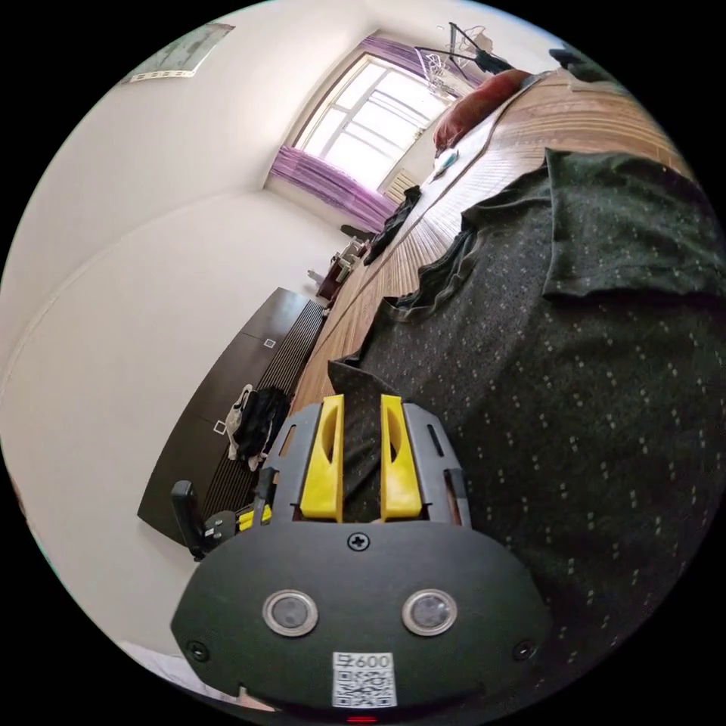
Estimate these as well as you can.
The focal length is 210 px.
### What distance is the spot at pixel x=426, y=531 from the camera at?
The spot at pixel x=426, y=531 sits about 4.3 cm away.

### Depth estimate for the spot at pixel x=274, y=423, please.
99.6 cm from the camera.

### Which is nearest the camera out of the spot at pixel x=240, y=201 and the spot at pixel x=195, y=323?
The spot at pixel x=195, y=323 is in front.

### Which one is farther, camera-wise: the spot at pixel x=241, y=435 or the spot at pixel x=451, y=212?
Farther: the spot at pixel x=241, y=435

